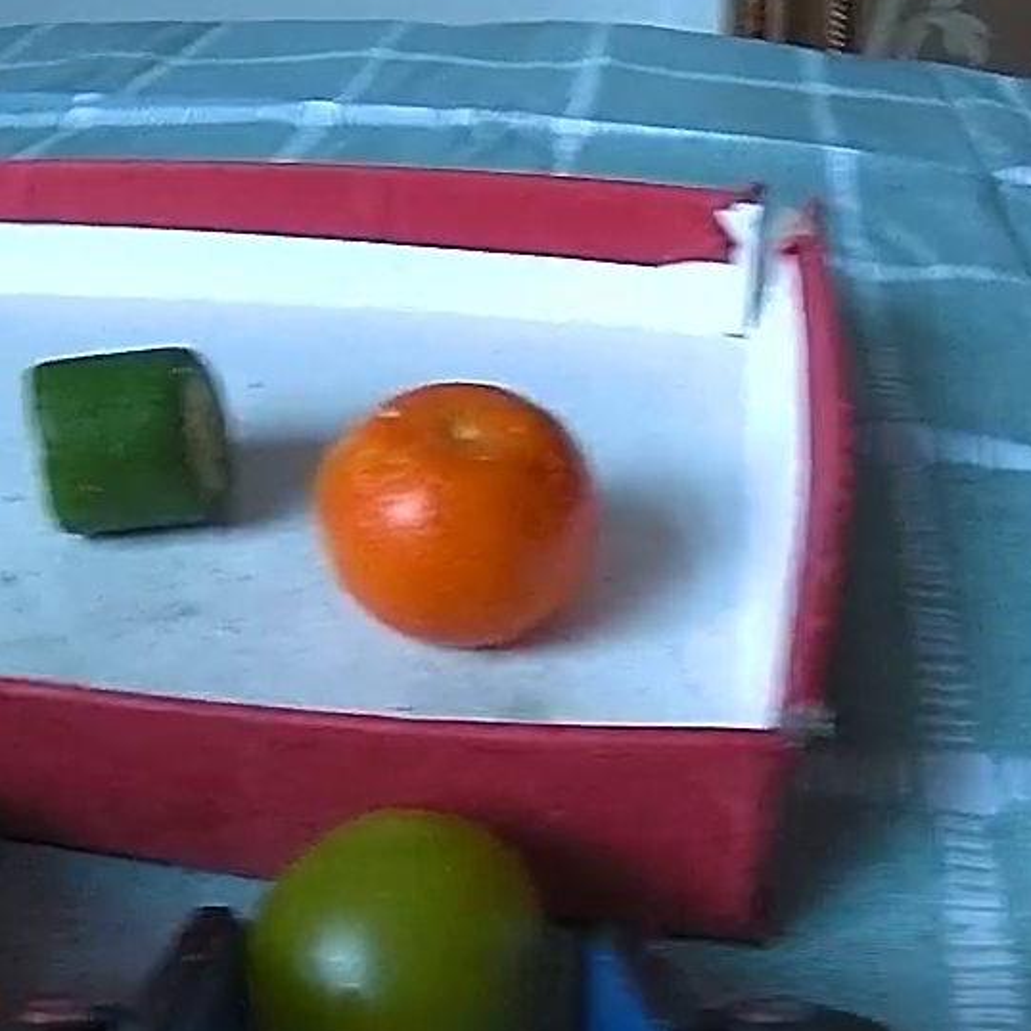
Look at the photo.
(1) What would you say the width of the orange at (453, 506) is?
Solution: 4.3 centimetres
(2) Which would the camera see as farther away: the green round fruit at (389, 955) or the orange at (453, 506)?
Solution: the orange
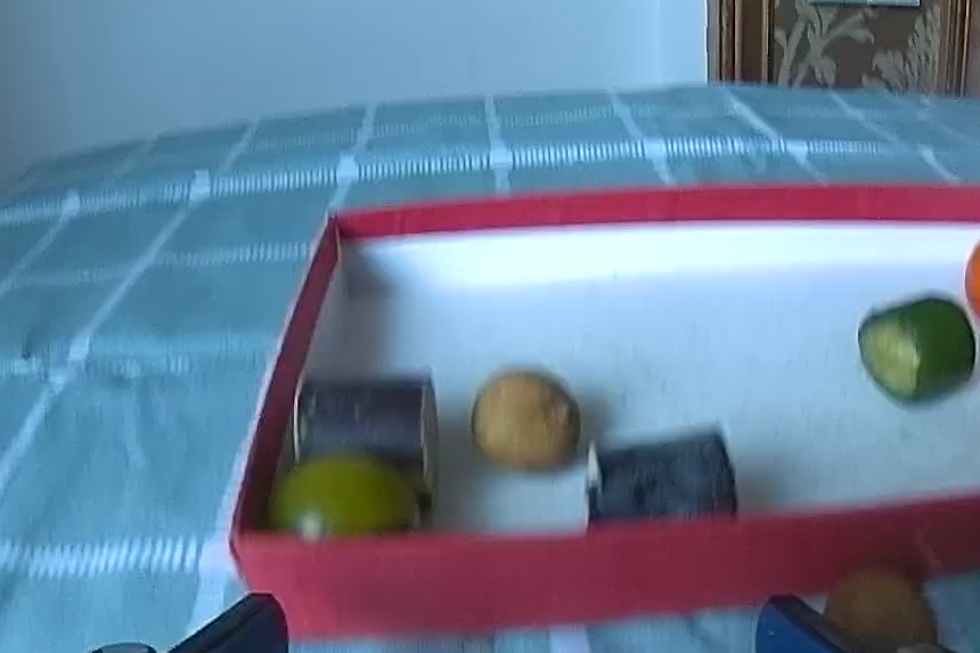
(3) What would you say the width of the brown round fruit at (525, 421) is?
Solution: 2.8 centimetres
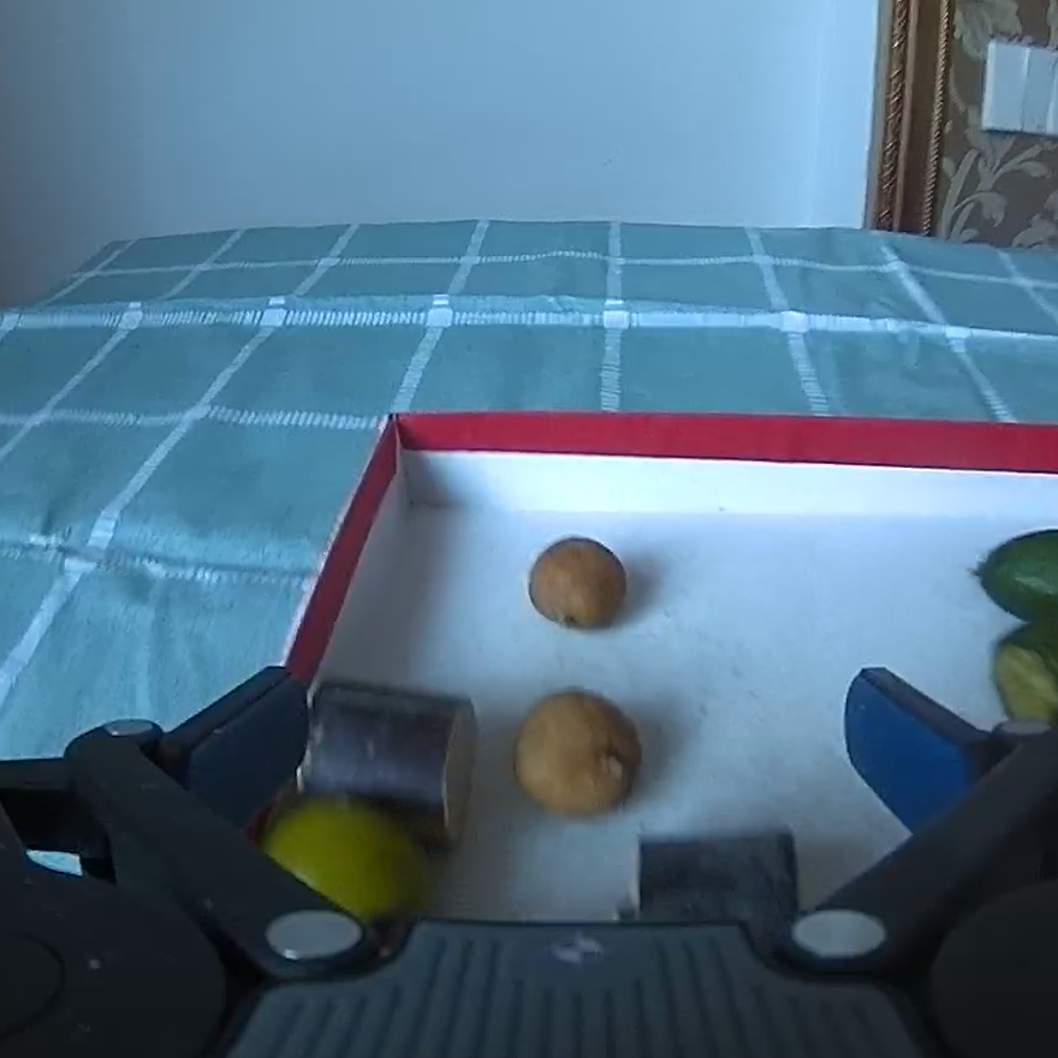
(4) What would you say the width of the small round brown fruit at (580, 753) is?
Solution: 2.7 centimetres
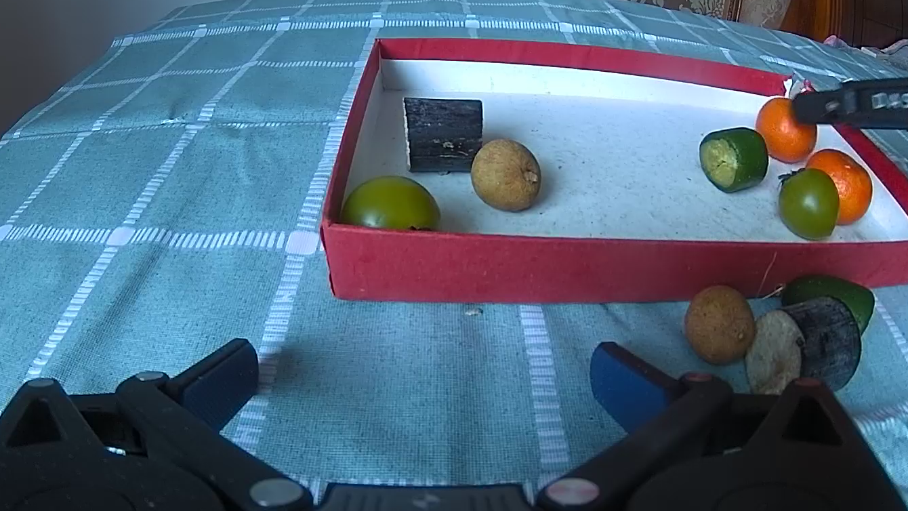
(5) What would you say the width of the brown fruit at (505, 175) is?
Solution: 2.9 centimetres
